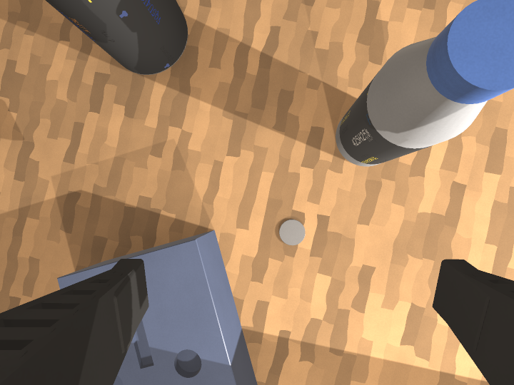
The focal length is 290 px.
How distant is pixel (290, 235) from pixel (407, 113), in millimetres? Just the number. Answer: 129
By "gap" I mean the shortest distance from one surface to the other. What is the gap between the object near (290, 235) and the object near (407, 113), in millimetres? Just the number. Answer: 61
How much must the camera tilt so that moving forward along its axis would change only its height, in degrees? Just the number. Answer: 5
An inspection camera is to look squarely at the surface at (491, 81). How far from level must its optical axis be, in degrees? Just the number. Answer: 90
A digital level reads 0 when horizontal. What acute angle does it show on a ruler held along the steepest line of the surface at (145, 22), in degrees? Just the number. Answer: 90
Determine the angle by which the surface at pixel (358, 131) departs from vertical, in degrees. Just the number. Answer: 0
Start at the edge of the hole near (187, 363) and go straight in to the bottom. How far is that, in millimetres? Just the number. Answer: 6
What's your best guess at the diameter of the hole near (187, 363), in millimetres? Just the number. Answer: 17
